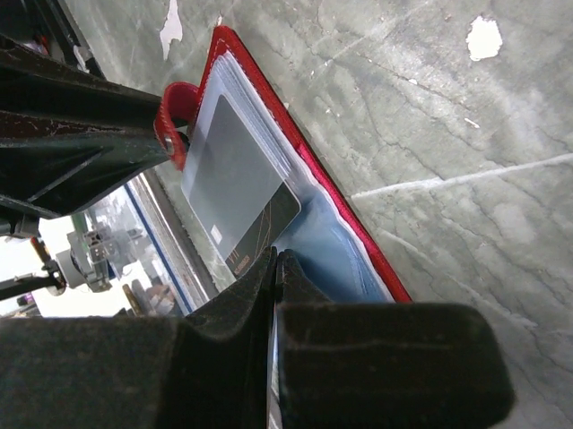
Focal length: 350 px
Find the distance between the surface at (134, 47) and the camera. No need to be exact. Answer: Depth: 218 millimetres.
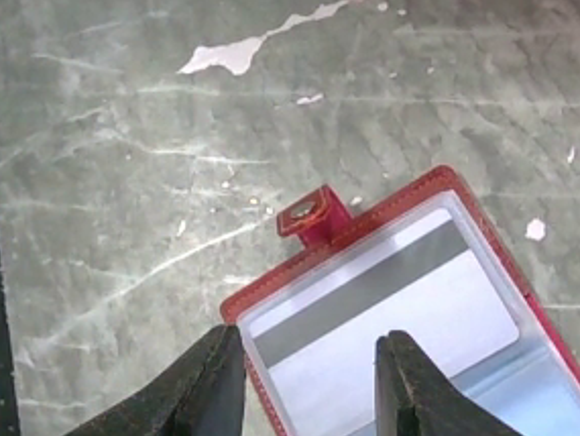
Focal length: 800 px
Find the distance between the surface at (371, 168) and the camera. No need to be exact. Answer: Depth: 308 millimetres.
